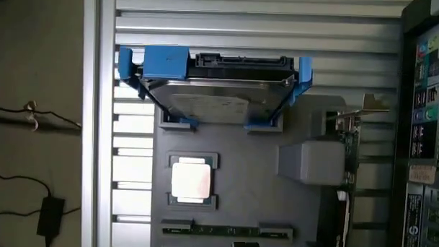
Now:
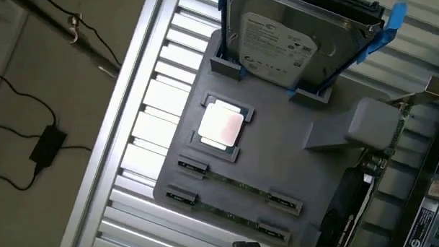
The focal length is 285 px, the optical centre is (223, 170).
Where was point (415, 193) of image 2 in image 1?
[397, 181]
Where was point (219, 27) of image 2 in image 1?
hidden
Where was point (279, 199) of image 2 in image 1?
[269, 233]
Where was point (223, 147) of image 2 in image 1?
[201, 200]
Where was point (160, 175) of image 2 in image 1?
[151, 243]
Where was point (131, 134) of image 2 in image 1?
[112, 213]
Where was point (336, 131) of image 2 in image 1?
[296, 167]
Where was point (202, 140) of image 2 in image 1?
[179, 200]
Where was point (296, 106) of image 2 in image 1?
[256, 137]
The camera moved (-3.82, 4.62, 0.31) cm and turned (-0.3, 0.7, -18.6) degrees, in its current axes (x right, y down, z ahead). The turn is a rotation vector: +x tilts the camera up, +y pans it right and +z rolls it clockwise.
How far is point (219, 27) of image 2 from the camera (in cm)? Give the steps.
Same point in image 1: hidden, so can't triangulate
Estimated depth ≈ 32.8 cm
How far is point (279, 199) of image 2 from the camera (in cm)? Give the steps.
Same point in image 1: (269, 233)
Lens distortion: small
Corrected for the turn = (269, 233) rotated by (0.3, -0.7, 18.6) degrees = (243, 242)
Parallax in y = 242 - 199 = 43 px
Pixels from centre = 242 - 170 = 72 px
Depth = (focal length · move down - pixels from centre · move ahead) / parallax = (285 · 4.62 - 72 · 0.31) / 43 = (1316.7 - 22.32) / 43 = 1294.38 / 43 = 30.1 cm
